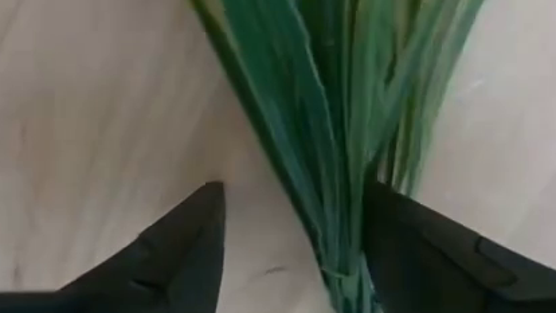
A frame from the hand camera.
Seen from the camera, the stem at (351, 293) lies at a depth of 4.7 inches.
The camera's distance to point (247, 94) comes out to 4.0 inches.
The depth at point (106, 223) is 4.4 inches.
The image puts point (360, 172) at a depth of 4.2 inches.
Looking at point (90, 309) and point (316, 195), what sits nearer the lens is point (90, 309).
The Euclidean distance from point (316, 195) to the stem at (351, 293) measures 1.2 inches.
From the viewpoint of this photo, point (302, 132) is 4.1 inches away.
